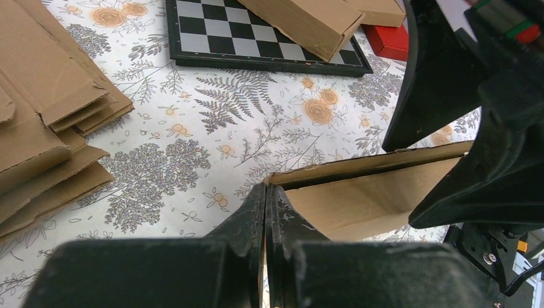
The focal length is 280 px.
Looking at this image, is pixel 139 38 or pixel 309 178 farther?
pixel 139 38

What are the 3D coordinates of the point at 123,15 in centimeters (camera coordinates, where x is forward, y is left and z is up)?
(39.0, 20.7, 19.3)

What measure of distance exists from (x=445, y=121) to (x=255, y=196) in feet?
0.52

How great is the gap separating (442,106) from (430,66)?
0.04m

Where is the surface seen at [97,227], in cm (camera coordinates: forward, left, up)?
(24.7, 15.4, -6.5)

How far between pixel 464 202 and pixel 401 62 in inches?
18.78

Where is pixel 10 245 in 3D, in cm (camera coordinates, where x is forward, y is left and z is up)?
(22.2, 20.8, -7.3)

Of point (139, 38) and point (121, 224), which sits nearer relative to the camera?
point (121, 224)

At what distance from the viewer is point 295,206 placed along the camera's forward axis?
0.15 metres

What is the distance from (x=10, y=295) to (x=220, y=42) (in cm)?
34.1

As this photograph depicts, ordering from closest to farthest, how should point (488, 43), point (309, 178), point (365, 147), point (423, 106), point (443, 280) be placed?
point (443, 280)
point (488, 43)
point (309, 178)
point (423, 106)
point (365, 147)

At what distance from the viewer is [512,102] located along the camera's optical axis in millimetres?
88

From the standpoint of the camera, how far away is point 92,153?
233 mm

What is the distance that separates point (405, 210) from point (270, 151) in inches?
7.35

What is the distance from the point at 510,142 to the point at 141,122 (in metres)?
0.32

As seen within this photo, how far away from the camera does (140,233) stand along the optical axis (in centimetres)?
25.4

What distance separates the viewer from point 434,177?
19.7cm

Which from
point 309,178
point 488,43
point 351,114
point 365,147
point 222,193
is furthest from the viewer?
point 351,114

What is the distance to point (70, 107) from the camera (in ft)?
0.79

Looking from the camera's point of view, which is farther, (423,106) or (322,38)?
(322,38)

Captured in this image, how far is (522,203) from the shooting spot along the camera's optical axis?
13.6 cm

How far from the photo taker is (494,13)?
0.10 m

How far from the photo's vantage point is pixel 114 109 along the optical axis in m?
0.28
